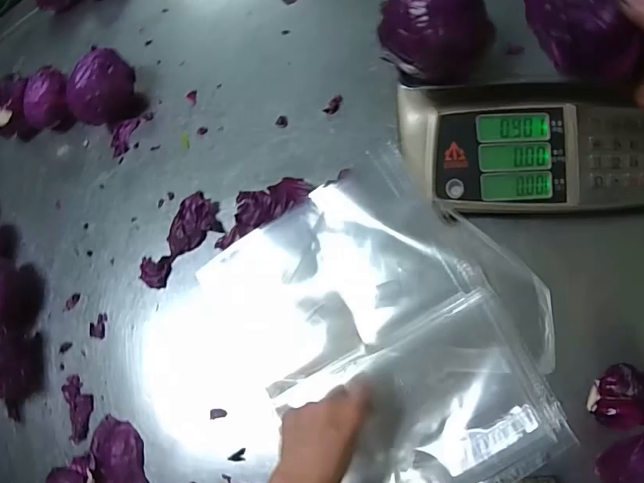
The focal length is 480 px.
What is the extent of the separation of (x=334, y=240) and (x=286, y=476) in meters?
0.250

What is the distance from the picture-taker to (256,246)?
0.541 metres

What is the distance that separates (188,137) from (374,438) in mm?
446

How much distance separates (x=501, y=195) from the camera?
45.8 centimetres

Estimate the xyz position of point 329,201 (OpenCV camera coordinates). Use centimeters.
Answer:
(0.7, -4.4, 52.3)

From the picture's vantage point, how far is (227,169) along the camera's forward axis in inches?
23.42

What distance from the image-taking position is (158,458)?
0.520m

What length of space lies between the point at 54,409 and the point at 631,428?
736mm

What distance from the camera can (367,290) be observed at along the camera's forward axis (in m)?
0.498

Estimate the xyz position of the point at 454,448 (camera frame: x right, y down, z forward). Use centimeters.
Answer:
(12.6, 19.9, 42.1)

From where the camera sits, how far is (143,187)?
62.3cm

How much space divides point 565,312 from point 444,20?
30.6 centimetres

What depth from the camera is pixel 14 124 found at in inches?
26.96

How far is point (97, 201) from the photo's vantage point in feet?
2.109

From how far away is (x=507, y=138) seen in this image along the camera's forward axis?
44.4cm

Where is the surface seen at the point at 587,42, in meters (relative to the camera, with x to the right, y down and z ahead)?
(0.174, -0.148, 0.277)
